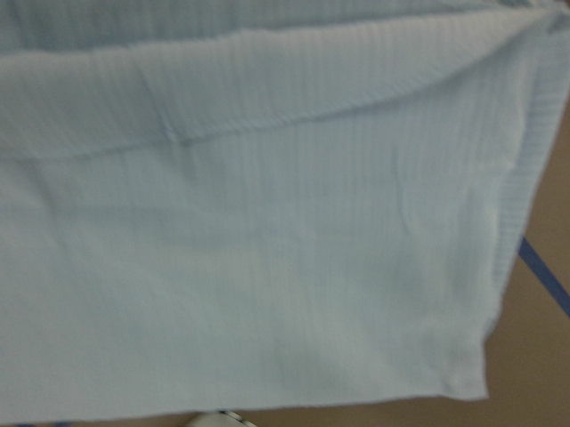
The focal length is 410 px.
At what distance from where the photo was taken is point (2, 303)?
26.7cm

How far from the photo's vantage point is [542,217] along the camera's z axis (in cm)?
26.6

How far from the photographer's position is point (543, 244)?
274 millimetres

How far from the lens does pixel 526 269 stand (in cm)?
28.0

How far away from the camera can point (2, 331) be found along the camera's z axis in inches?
10.74

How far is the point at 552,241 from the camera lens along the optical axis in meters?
0.273
